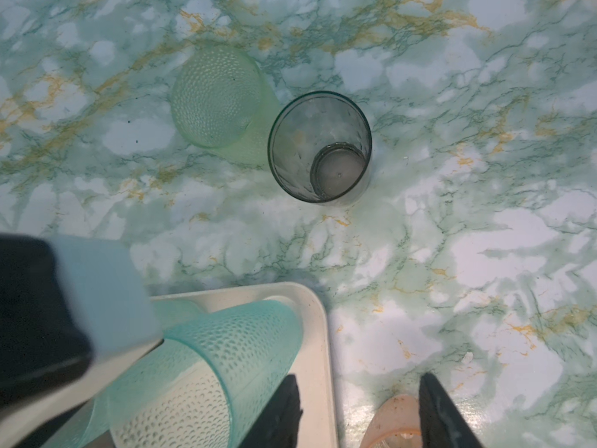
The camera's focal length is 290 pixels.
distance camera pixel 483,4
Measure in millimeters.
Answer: 248 mm.
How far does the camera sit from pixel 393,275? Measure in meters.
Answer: 0.248 m.
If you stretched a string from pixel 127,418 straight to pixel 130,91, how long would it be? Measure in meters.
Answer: 0.307 m.
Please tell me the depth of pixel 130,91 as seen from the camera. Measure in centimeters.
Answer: 35.6 cm.
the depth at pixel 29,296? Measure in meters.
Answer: 0.063 m.
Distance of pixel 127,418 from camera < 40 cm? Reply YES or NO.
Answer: YES.
